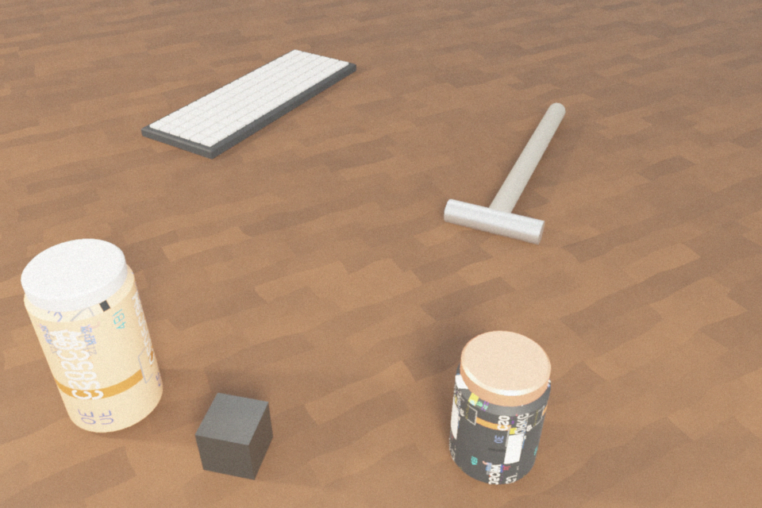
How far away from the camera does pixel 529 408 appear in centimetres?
48.1

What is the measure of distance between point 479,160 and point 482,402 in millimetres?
508

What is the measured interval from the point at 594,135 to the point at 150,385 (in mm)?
707

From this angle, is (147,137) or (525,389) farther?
(147,137)

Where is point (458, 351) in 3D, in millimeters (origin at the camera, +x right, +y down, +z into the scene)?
(72, 90, 646)

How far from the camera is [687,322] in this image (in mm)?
678

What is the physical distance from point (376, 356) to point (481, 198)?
0.989 ft

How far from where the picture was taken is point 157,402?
0.586 meters

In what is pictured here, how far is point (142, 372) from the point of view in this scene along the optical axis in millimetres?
555

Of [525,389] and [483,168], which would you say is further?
[483,168]

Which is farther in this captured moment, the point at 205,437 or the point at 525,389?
the point at 205,437

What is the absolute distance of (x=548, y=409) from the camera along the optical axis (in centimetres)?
59.1

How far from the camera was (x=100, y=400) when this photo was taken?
541mm

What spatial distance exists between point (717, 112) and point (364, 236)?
2.038 ft

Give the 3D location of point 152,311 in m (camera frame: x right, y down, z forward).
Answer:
(-0.226, 0.057, 0.689)

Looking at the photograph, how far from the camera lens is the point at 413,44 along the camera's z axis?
4.210ft

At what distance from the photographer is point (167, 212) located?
831mm

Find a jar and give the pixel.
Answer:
(499, 406)
